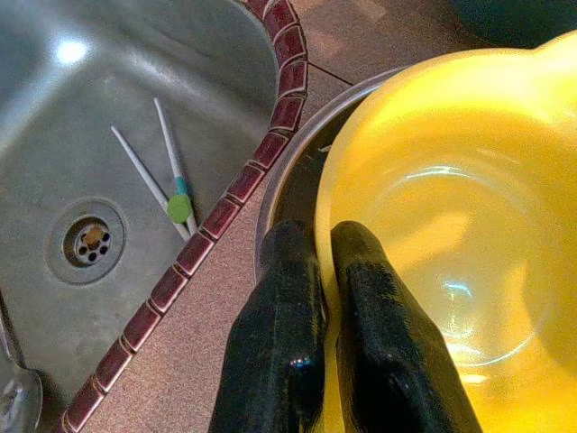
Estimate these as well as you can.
The drain near (87, 236) has a width of 8.5 centimetres.
The yellow scalloped plastic bowl has a depth from the camera of 13.5 centimetres.
The distance of the spoon near (21, 385) from the drain near (87, 236) is about 14.0 centimetres.
The camera is separated from the drain near (87, 236) by 36.0 centimetres.
